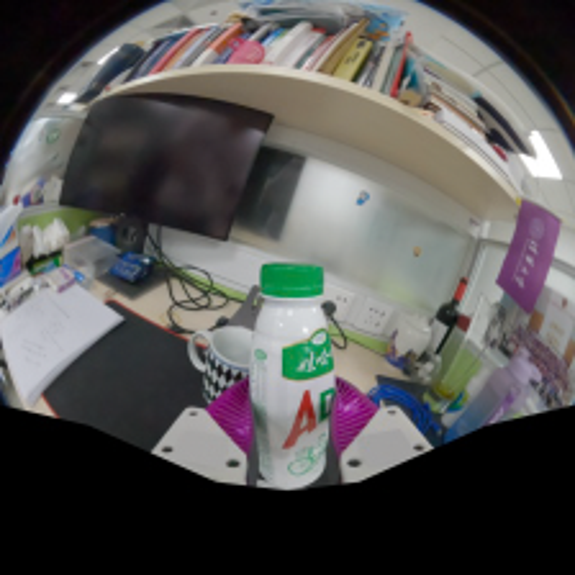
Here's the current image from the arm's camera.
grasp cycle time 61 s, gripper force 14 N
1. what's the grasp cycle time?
The grasp cycle time is 61 s.
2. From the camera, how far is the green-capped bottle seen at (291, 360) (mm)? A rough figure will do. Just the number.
98
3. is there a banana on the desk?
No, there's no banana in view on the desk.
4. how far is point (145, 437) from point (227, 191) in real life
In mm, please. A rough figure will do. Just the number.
484
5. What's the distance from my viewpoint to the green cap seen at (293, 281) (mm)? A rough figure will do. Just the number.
100
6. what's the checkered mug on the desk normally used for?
It's normally used for drinking hot or cold beverages.
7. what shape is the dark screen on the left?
It's rectangular, though the fisheye lens makes it look a bit curved.
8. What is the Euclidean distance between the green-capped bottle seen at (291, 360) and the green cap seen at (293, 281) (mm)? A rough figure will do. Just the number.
36
